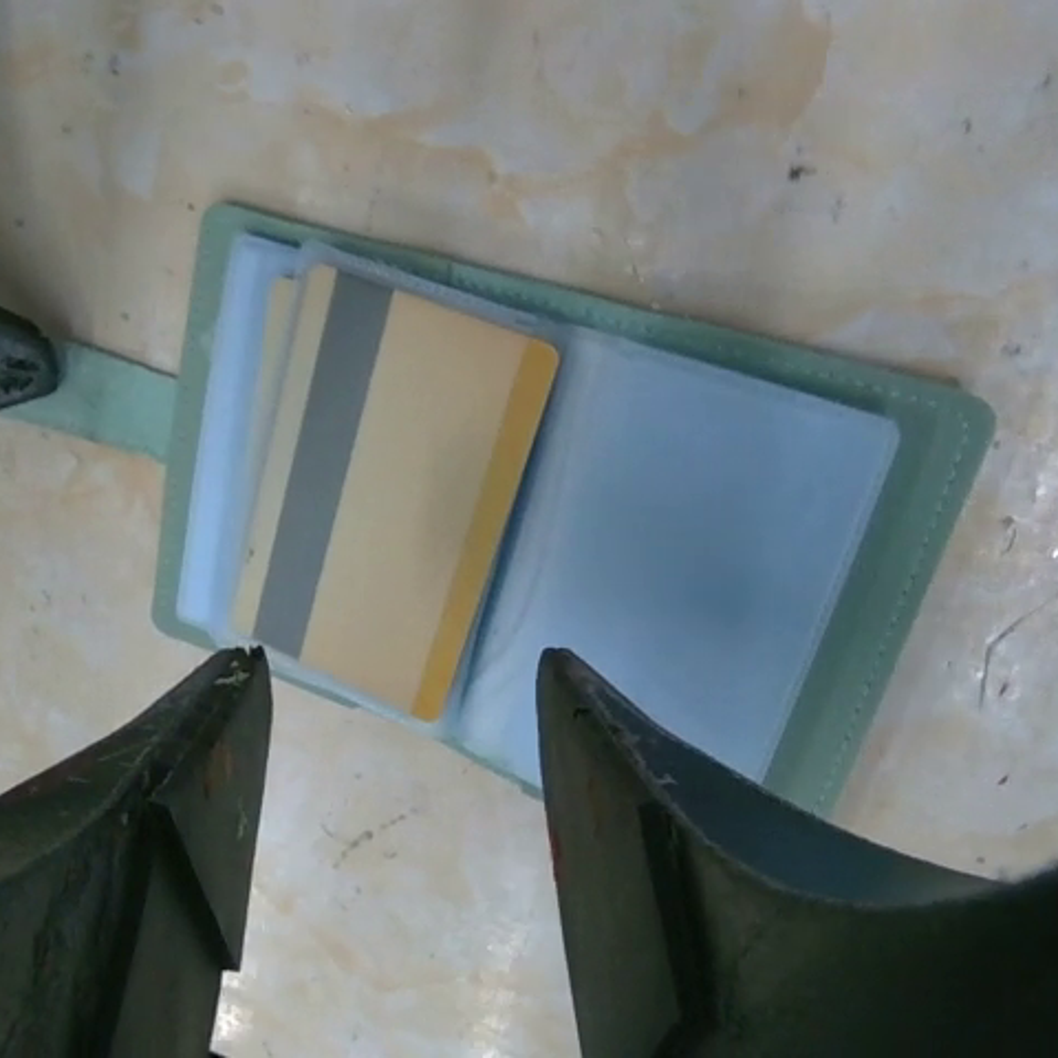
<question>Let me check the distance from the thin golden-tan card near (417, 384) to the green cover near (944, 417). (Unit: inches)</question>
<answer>3.8 inches</answer>
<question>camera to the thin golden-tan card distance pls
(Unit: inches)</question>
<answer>7.7 inches</answer>
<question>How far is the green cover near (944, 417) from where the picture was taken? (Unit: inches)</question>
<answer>6.5 inches</answer>
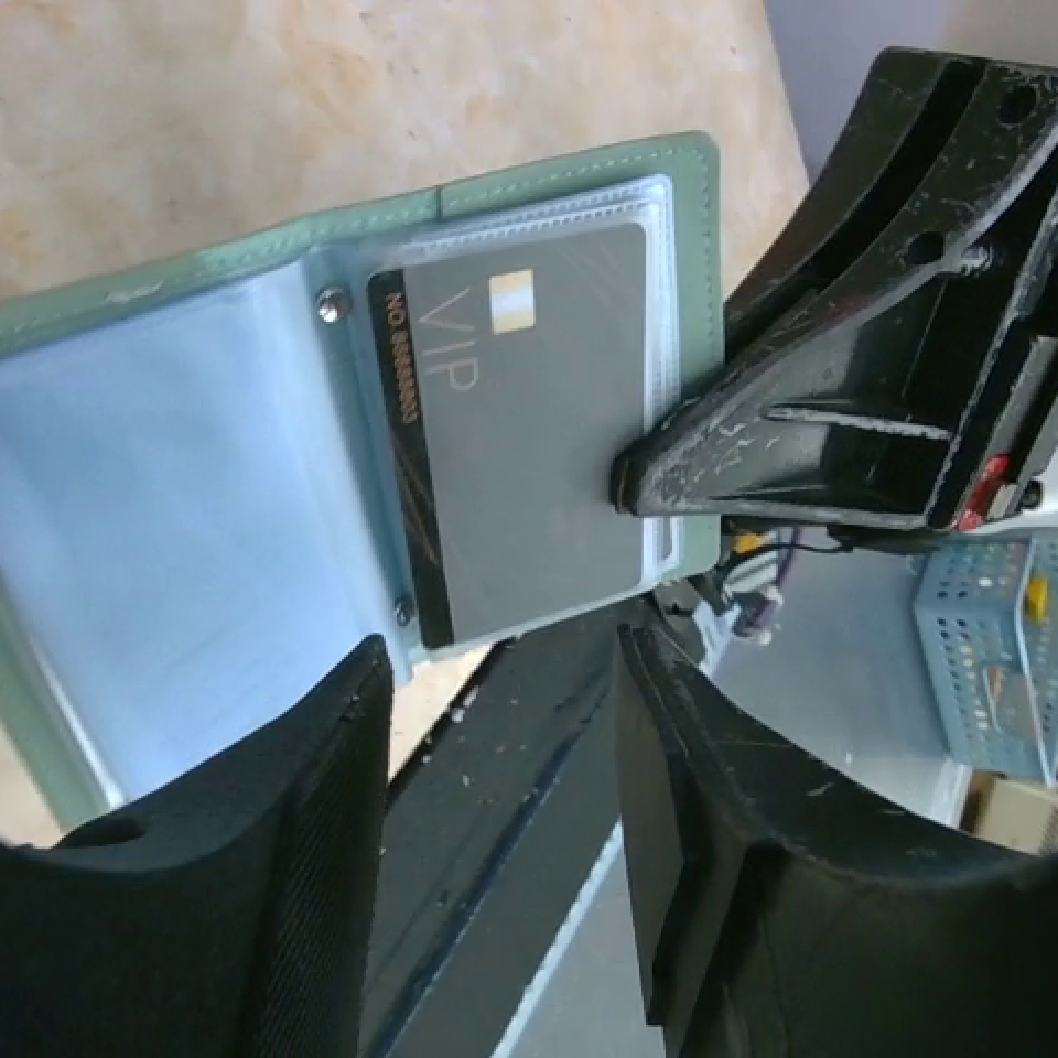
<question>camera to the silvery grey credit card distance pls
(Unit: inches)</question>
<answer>6.9 inches</answer>
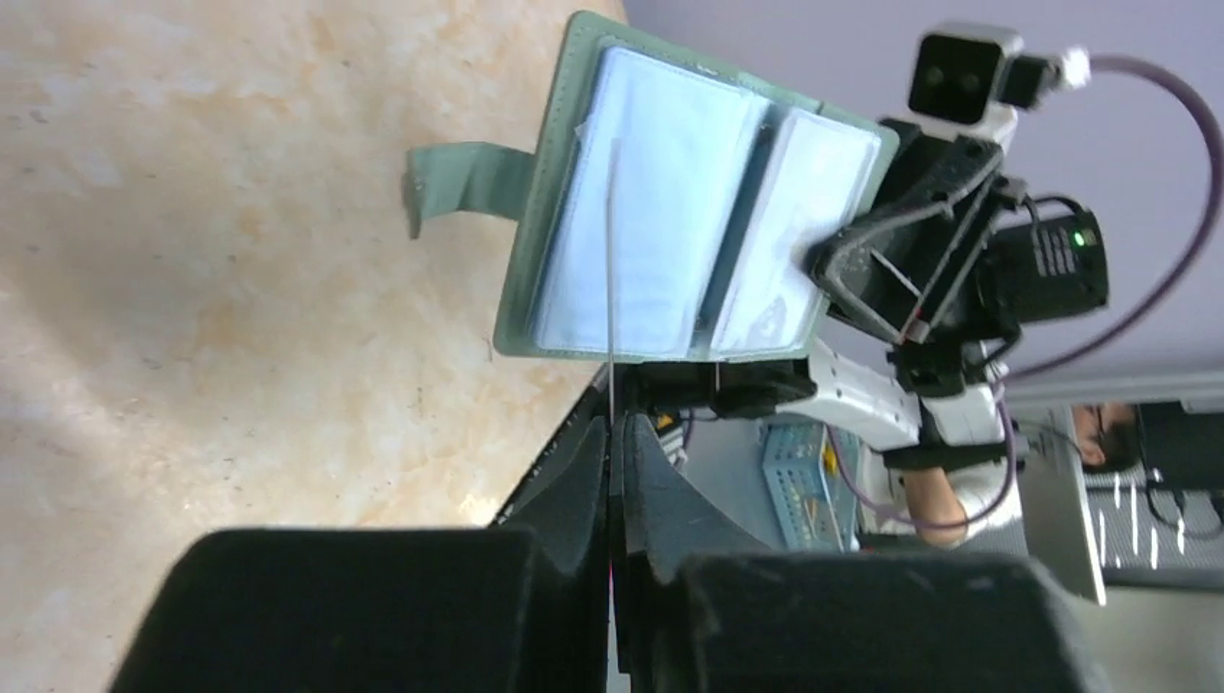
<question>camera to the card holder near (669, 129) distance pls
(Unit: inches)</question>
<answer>7.3 inches</answer>
